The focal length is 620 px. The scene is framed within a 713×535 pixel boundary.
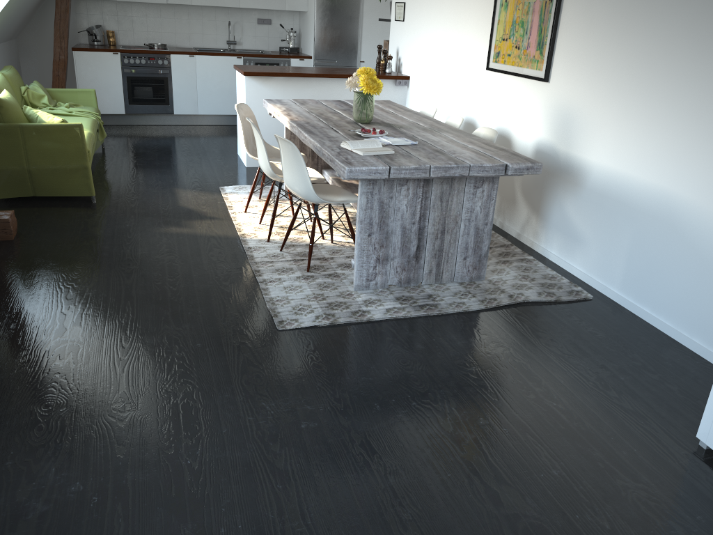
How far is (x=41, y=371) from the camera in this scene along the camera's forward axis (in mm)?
2632

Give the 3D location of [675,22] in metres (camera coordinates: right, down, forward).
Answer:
(1.60, -1.23, 3.10)

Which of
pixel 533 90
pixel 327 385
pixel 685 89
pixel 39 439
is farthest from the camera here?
pixel 533 90

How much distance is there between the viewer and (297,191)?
368 centimetres

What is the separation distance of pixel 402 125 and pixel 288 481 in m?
2.82

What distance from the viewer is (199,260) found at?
386 centimetres

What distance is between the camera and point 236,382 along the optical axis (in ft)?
8.64

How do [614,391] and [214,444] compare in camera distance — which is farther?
[614,391]

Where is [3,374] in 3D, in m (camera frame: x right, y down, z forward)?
(-1.48, 0.45, 2.60)

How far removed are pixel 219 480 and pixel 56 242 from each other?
258 centimetres

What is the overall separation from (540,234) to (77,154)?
347 cm

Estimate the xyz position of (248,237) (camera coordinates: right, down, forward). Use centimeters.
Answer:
(-75, -21, 428)

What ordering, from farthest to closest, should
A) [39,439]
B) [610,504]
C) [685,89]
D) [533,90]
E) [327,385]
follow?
[533,90] → [685,89] → [327,385] → [39,439] → [610,504]

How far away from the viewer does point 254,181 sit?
15.5 ft

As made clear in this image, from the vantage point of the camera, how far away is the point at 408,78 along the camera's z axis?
6.27m

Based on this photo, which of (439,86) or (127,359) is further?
(439,86)

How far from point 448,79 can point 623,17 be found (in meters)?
2.18

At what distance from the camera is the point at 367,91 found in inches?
161

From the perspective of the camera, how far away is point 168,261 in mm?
3818

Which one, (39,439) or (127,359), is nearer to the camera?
(39,439)

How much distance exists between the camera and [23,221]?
4.34 meters

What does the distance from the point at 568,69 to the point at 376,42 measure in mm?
4919

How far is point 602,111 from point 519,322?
1377mm
